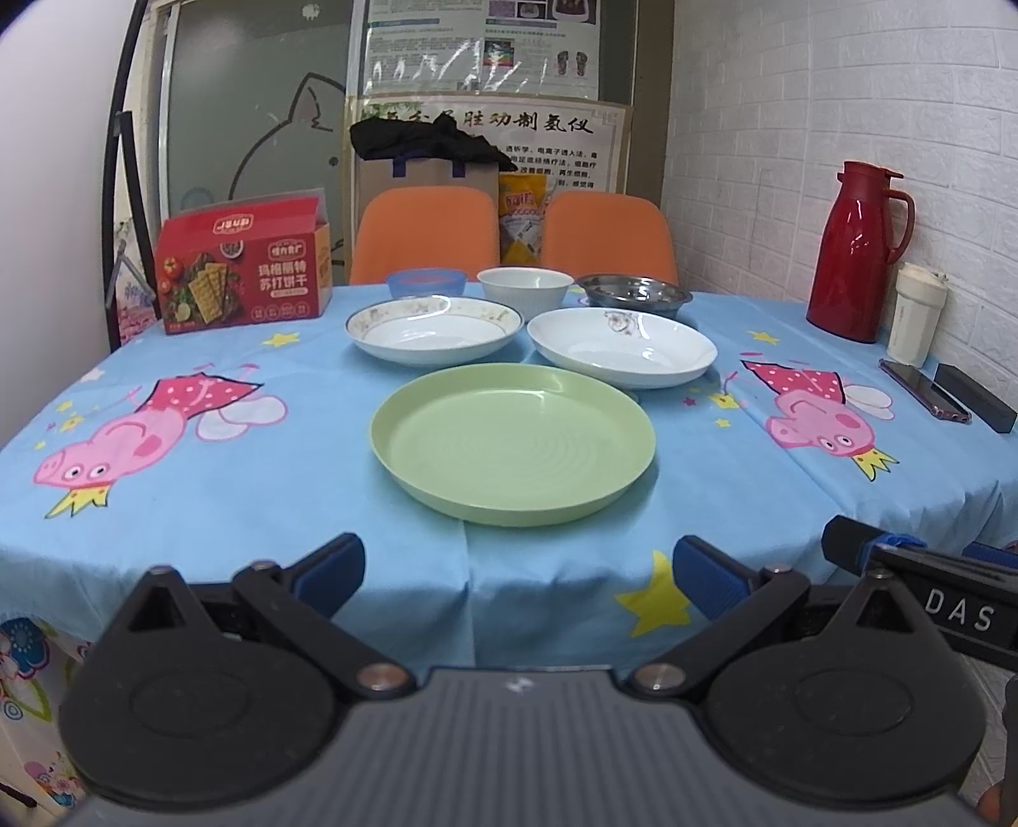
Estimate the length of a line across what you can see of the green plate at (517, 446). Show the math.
Real span ≈ 17.5 cm
Edges: (371, 444), (655, 444)
Span in the image = 655 - 371 = 284 px
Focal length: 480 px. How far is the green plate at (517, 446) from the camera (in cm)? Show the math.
Distance from the camera = focal length * real span / span in the image = 480 * 17.5 / 284 = 29.6 cm
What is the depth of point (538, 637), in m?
0.217
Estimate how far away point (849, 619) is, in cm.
6.7
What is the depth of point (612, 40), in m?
1.206
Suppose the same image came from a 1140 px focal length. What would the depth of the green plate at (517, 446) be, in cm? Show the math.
Distance from the camera = focal length * real span / span in the image = 1140 * 17.5 / 284 = 70.2 cm
